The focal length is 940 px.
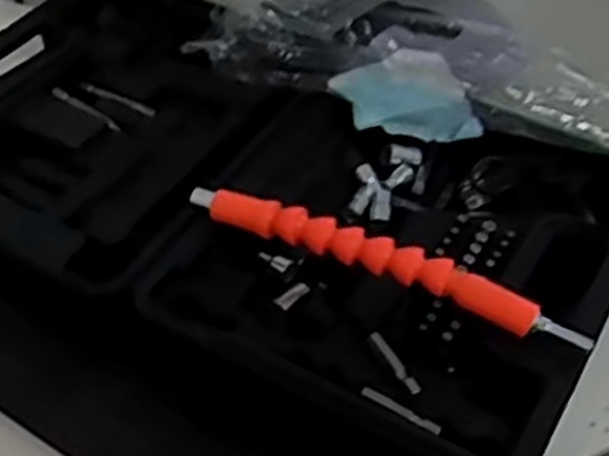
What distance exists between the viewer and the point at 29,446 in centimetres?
35.7

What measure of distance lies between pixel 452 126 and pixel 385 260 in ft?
0.390

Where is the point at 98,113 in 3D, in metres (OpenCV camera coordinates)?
(-0.106, -0.059, 0.481)

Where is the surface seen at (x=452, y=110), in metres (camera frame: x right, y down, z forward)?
(0.072, -0.057, 0.473)

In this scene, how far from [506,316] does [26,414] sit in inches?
7.65

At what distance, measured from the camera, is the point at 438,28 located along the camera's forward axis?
1.553 feet

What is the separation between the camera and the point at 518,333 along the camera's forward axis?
368mm

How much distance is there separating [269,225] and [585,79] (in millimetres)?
185

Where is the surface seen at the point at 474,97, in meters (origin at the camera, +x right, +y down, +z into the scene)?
(0.084, -0.065, 0.479)

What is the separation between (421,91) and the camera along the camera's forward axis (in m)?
0.474

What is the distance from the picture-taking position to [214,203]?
15.77 inches

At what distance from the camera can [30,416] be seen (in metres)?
0.365

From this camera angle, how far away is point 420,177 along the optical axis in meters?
0.467

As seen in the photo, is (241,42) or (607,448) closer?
(607,448)

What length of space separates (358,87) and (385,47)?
0.025 metres

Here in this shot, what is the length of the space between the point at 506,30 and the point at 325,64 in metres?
0.087

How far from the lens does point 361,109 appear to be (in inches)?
18.49

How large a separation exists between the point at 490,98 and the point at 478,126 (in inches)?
1.08

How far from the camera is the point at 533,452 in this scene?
1.074 ft
